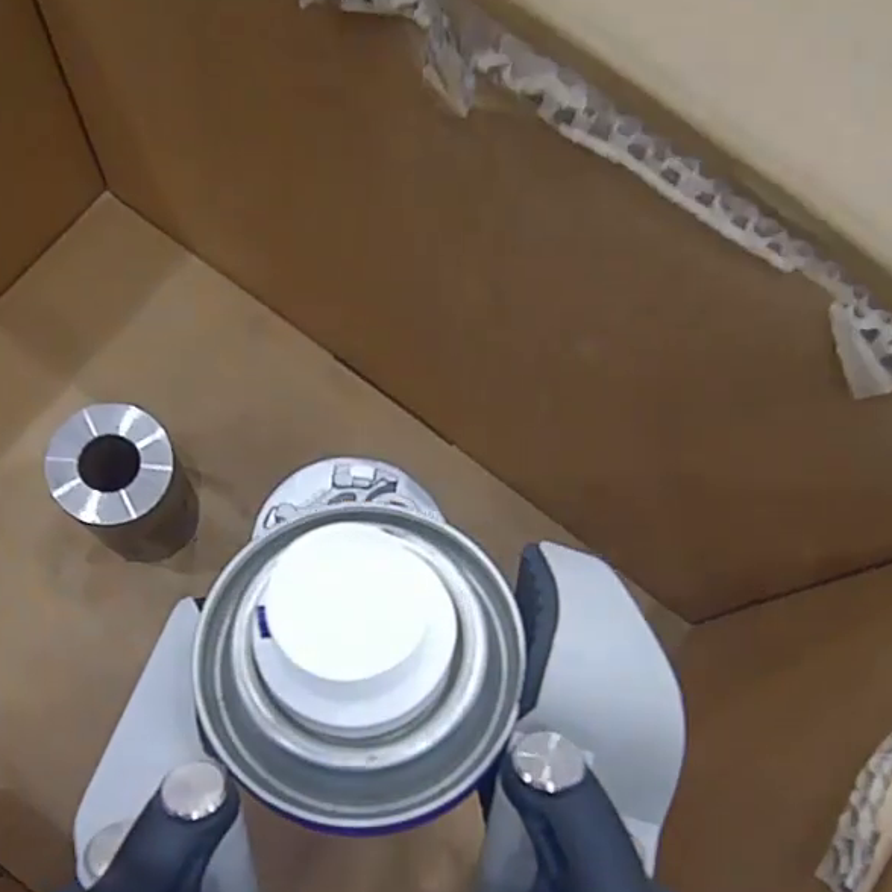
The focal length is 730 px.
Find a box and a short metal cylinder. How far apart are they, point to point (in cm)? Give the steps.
Box: pixel (788, 196), depth ≈ 12.5 cm
Short metal cylinder: pixel (114, 469), depth ≈ 22.2 cm
Offset across the image ≈ 16.0 cm
Depth offset = 22.2 − 12.5 = 9.7 cm
Straight-line distance = √(offset across the image² + depth offset²) = √(16.0² + 9.7²) = 18.7 cm
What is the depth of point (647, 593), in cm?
27.9
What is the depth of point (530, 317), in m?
0.19
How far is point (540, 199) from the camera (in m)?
0.16
